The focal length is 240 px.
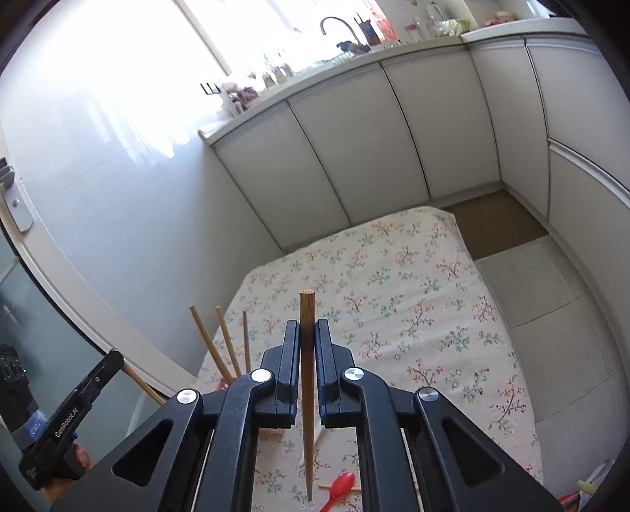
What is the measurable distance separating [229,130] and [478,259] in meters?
1.126

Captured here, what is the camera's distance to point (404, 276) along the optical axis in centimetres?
45.6

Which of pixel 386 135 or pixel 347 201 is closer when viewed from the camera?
pixel 386 135

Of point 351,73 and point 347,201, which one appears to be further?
point 347,201

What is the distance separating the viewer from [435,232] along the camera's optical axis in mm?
489

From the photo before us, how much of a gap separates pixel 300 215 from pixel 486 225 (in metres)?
0.866

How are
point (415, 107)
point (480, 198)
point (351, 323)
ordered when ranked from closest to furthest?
point (351, 323), point (415, 107), point (480, 198)

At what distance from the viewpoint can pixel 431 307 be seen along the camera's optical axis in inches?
14.75

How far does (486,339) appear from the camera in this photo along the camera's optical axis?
0.899 ft

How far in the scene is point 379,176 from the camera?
952 millimetres

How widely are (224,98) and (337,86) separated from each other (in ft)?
2.635

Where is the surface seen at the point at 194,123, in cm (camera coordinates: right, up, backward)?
(-50.8, 64.0, -86.5)

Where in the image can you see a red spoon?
(339,486)

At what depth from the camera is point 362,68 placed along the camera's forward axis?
66.2 cm

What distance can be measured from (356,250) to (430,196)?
2.131 ft

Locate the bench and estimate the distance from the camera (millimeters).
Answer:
(413, 283), 432 millimeters

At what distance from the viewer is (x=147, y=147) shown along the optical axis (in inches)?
24.58

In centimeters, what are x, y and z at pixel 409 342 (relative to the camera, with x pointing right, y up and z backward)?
(16.2, -12.1, -34.6)

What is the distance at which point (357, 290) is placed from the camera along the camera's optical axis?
19.43 inches
